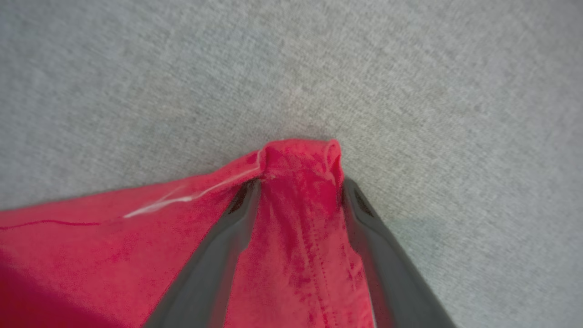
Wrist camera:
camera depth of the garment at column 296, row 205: 10 centimetres.
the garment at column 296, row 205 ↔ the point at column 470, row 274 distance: 11 centimetres.
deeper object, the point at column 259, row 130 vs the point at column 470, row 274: The point at column 470, row 274.
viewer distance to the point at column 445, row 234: 11 centimetres.
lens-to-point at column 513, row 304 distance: 13 centimetres.
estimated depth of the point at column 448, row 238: 11 centimetres.
